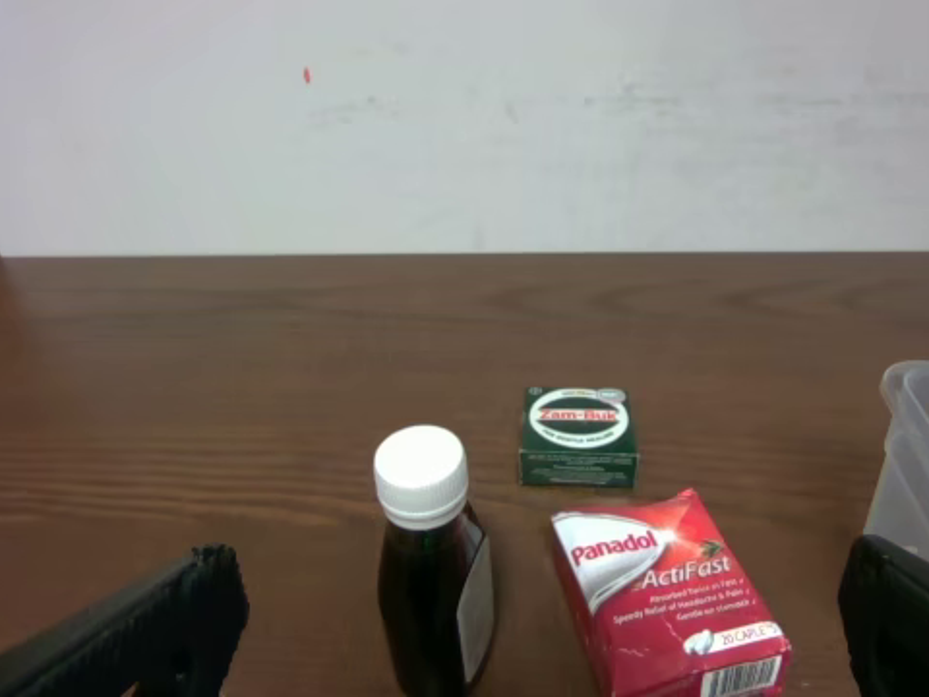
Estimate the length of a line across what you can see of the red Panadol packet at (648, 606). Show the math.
Real size ≈ 7.0 cm
Edge pixels: (576, 619), (754, 588)
Apparent size = √((754 − 576)² + (619 − 588)²) = 181 px
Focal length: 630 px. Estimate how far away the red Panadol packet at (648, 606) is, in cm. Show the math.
Depth = focal length × real size ÷ apparent size = 630 × 7.0 ÷ 181 = 24.4 cm
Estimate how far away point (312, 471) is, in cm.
36.0
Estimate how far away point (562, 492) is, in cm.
34.2
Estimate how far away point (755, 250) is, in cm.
60.9
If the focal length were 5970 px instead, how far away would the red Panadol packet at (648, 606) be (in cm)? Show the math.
Depth = focal length × real size ÷ apparent size = 5970 × 7.0 ÷ 181 = 230.9 cm
